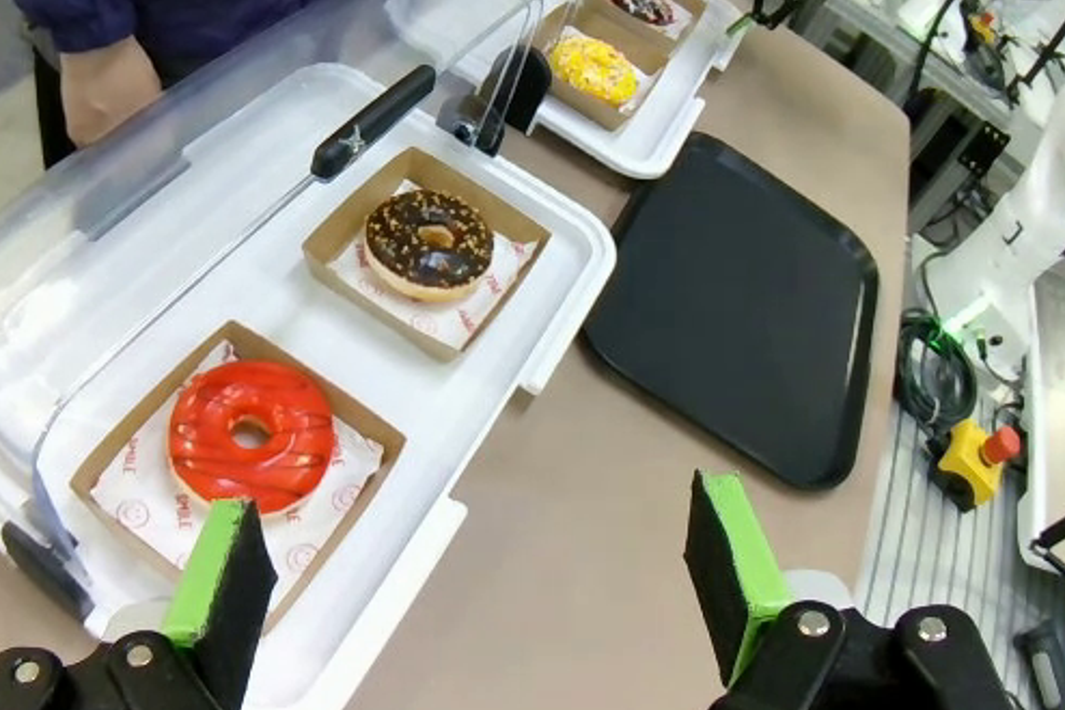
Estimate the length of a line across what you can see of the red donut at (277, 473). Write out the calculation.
Physical span ≈ 9.3 cm
Edges: (171, 415), (333, 452)
Span in pixels = √((333 - 171)² + (452 - 415)²) = 166 px
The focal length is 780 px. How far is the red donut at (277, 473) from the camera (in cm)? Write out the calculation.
Distance = focal length × physical span / span in pixels = 780 × 9.3 / 166 = 43.7 cm
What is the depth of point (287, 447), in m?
0.418
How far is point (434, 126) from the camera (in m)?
0.626
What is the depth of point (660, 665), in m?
0.424
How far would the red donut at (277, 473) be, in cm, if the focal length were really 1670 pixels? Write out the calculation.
Distance = focal length × physical span / span in pixels = 1670 × 9.3 / 166 = 93.6 cm
